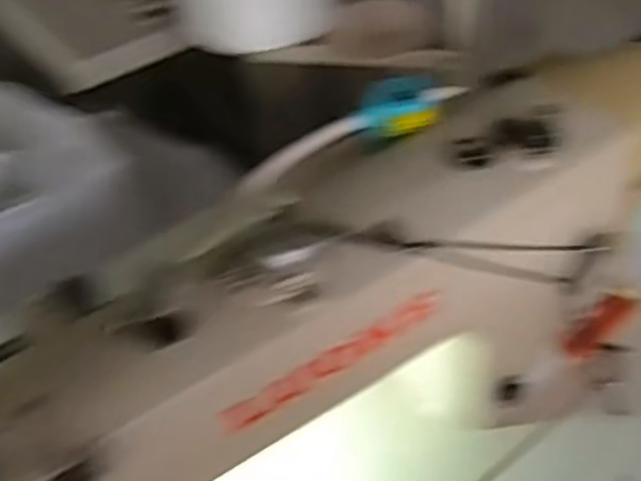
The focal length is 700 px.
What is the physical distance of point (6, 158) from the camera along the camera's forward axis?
0.994 m

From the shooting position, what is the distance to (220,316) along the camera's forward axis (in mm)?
349

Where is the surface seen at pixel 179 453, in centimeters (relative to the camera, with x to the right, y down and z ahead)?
(-6.5, 10.1, 33.6)

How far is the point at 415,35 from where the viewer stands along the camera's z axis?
88.1 centimetres

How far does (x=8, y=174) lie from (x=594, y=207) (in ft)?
2.574

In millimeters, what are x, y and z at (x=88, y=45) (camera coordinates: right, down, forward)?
(-341, -291, 1193)

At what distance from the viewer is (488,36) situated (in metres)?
0.752

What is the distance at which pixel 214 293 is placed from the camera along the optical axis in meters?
0.353

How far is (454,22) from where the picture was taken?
745mm

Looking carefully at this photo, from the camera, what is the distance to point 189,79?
5.147 ft

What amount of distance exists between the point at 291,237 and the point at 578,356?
25.5cm

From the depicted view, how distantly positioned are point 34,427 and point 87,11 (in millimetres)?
961

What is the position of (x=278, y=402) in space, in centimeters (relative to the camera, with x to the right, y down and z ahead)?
(-2.0, 8.3, 35.7)

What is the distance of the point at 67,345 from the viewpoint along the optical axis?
34.0 centimetres

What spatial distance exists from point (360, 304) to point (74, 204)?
0.665m

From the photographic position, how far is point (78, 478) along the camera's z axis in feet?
1.001

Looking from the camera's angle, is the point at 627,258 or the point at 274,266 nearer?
the point at 274,266

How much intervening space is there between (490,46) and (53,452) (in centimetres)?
61.8

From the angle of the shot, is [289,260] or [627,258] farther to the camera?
[627,258]
